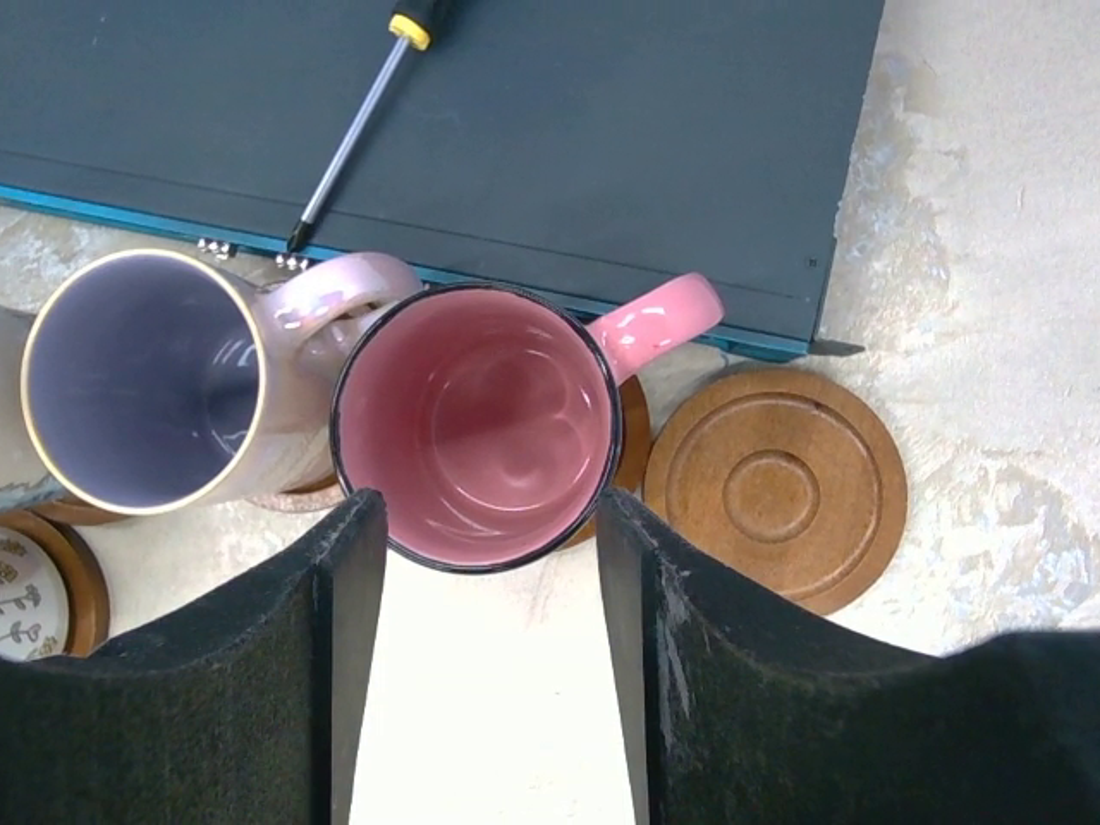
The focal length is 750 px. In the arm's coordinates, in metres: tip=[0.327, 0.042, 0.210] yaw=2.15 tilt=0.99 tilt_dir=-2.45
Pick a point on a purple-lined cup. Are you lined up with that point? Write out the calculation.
Purple-lined cup: at (183, 365)
Spot straight below the gripper: (569, 494)
Error right in the image ≈ -0.154 m
Error up in the image ≈ 0.054 m
Image right, in the arm's axes = (cos(yaw), sin(yaw)) = (cos(2.15), sin(2.15)) = (-0.547, 0.837)
Image up, in the arm's axes = (-sin(yaw), cos(yaw)) = (-0.837, -0.547)
Move = error right × image right + error up × image up = -0.154 × (-0.547, 0.837) + 0.054 × (-0.837, -0.547) = (0.039, -0.158) m
Target = tip + move = (0.327, 0.042) + (0.039, -0.158) = (0.366, -0.116) m
Length of the move = √(0.039² + (-0.158)²) = 0.163 m
Lined up (within 0.02 m)? 0.163 ≥ 0.02, so no
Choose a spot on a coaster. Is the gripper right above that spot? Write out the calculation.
Coaster: at (776, 485)
Spot straight below the gripper: (569, 494)
Error right in the image ≈ 0.088 m
Error up in the image ≈ 0.003 m
Image right, in the arm's axes = (cos(yaw), sin(yaw)) = (cos(2.15), sin(2.15)) = (-0.547, 0.837)
Image up, in the arm's axes = (-sin(yaw), cos(yaw)) = (-0.837, -0.547)
Move = error right × image right + error up × image up = 0.088 × (-0.547, 0.837) + 0.003 × (-0.837, -0.547) = (-0.051, 0.072) m
Target = tip + move = (0.327, 0.042) + (-0.051, 0.072) = (0.276, 0.114) m
Length of the move = √((-0.051)² + 0.072²) = 0.088 m
Lined up (within 0.02 m)? 0.088 ≥ 0.02, so no
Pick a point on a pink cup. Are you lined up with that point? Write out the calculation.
Pink cup: at (476, 403)
Spot straight below the gripper: (569, 494)
Error right in the image ≈ -0.040 m
Error up in the image ≈ 0.041 m
Image right, in the arm's axes = (cos(yaw), sin(yaw)) = (cos(2.15), sin(2.15)) = (-0.547, 0.837)
Image up, in the arm's axes = (-sin(yaw), cos(yaw)) = (-0.837, -0.547)
Move = error right × image right + error up × image up = -0.040 × (-0.547, 0.837) + 0.041 × (-0.837, -0.547) = (-0.012, -0.056) m
Target = tip + move = (0.327, 0.042) + (-0.012, -0.056) = (0.315, -0.014) m
Length of the move = √((-0.012)² + (-0.056)²) = 0.057 m
Lined up (within 0.02 m)? 0.057 ≥ 0.02, so no
